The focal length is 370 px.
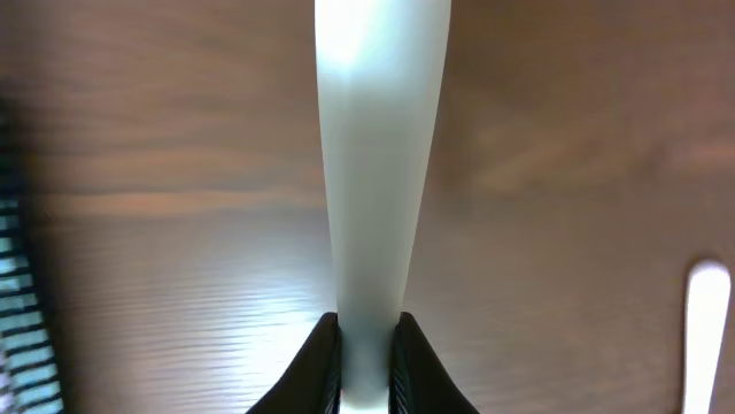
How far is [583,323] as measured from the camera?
0.239 meters

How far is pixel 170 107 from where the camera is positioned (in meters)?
0.235

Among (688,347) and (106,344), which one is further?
(106,344)

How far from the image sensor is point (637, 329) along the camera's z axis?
237 millimetres

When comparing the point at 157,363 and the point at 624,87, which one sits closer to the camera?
the point at 624,87

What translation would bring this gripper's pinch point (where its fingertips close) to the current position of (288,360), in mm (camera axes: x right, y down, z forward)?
(-51, 71, 158)

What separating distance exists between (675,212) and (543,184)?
8.3 cm

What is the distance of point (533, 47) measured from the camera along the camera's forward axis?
220 millimetres

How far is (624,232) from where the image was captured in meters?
0.230

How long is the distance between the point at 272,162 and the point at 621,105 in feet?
0.707

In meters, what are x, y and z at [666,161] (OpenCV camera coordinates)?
(0.184, -0.027, 0.224)

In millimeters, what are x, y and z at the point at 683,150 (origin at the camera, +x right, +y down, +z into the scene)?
(193, -33, 223)

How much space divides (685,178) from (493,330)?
0.489ft

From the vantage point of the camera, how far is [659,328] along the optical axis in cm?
23.6

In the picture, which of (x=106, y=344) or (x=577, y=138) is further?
(x=106, y=344)

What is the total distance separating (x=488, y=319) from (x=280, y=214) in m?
0.151

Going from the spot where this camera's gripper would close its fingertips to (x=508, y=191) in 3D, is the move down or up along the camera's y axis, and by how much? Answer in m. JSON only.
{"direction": "up", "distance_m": 0.043}

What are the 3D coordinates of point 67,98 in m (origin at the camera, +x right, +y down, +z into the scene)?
(-0.192, -0.069, 0.238)

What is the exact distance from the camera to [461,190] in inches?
9.14

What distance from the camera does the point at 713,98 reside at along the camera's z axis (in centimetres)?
21.8

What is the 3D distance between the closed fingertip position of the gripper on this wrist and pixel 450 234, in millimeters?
153

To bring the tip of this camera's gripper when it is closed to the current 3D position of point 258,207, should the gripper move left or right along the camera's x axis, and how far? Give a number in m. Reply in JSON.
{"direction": "left", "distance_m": 0.068}

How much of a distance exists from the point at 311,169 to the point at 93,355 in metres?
0.204

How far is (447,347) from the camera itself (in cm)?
24.5

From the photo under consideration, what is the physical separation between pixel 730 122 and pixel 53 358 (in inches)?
18.17
